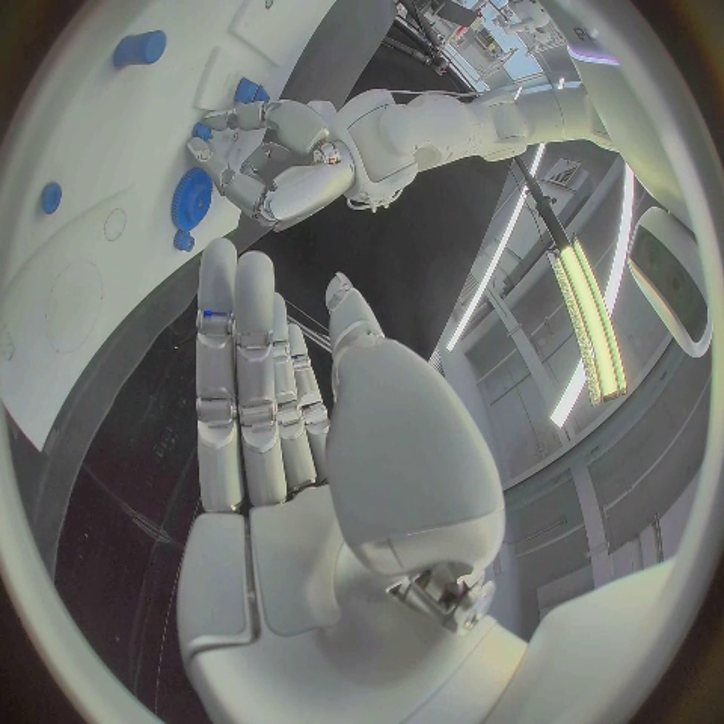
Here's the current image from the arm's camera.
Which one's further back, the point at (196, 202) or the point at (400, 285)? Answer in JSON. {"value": "point at (400, 285)"}
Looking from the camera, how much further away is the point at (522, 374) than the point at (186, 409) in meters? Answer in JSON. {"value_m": 1.63}
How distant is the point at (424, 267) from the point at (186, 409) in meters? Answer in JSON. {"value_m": 1.40}
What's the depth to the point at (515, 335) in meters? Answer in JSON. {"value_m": 1.94}
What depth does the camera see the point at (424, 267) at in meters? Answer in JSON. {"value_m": 1.22}
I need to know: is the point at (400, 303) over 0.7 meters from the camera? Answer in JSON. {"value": true}
